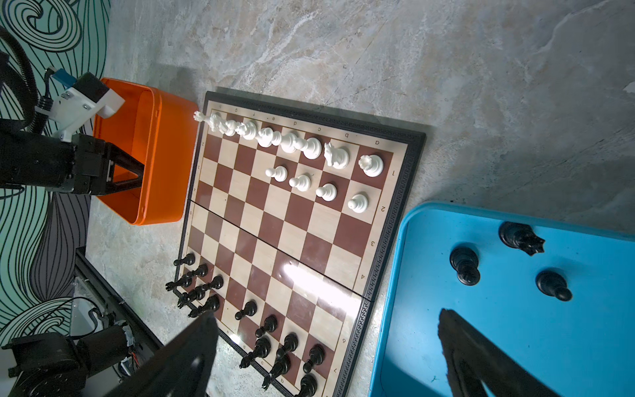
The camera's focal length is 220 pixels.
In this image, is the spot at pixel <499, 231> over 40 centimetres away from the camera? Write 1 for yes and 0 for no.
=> 0
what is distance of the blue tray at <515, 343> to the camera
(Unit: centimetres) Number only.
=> 16.6
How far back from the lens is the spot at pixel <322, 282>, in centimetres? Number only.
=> 22.5
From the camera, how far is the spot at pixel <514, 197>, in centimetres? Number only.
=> 16.8
